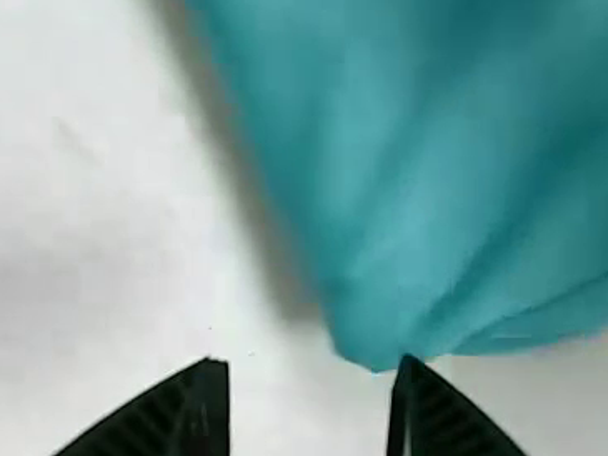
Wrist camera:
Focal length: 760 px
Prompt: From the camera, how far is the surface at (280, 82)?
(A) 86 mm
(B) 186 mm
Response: B

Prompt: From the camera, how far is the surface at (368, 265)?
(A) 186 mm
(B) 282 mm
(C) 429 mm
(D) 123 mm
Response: A

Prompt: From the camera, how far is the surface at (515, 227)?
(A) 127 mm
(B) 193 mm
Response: B

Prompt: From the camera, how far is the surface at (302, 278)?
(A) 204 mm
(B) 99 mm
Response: A

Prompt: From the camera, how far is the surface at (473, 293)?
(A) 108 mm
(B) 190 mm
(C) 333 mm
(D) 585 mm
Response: B

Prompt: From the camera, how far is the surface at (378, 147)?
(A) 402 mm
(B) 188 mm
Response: B

